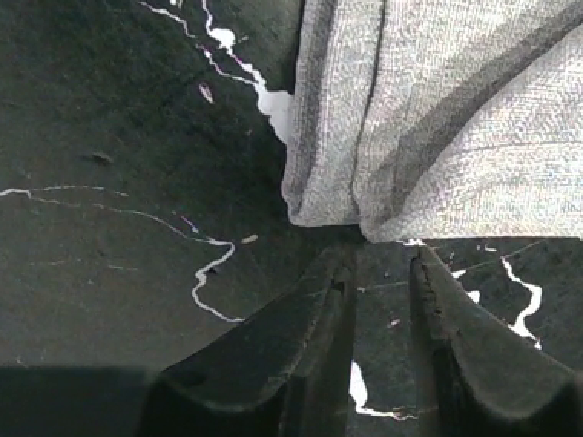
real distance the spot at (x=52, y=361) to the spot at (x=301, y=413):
10.5cm
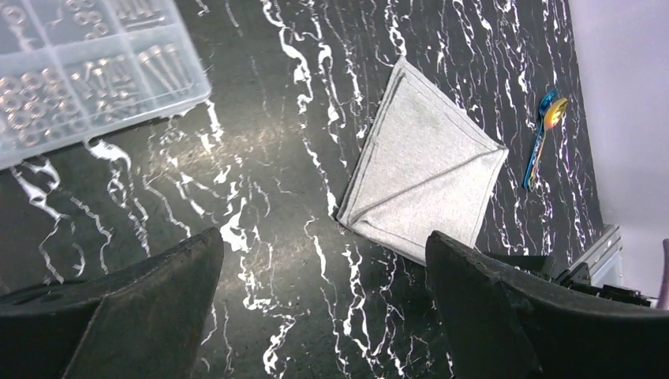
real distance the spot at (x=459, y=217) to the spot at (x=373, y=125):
21.4cm
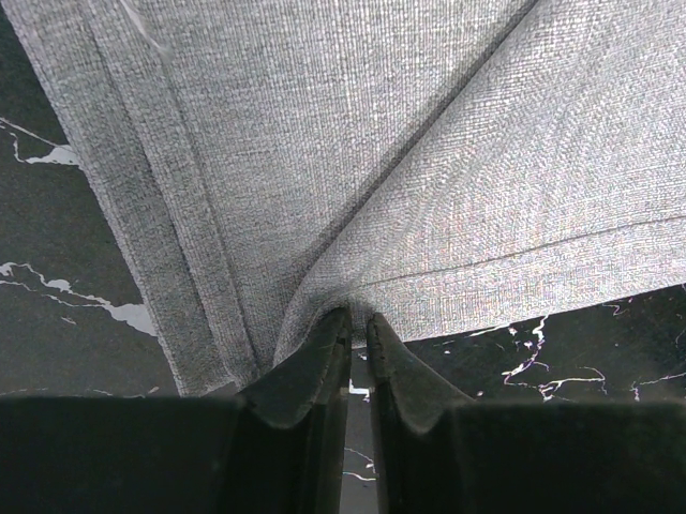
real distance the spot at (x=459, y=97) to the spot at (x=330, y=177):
3.7cm
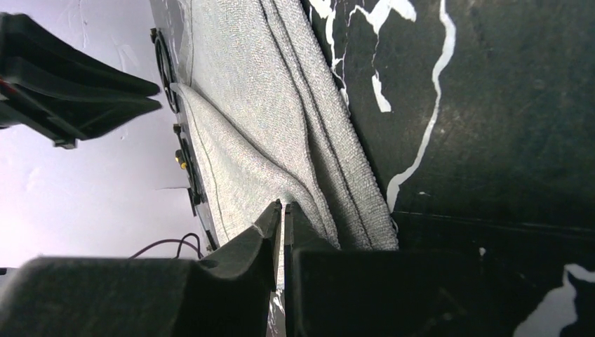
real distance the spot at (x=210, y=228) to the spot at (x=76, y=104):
36.5cm
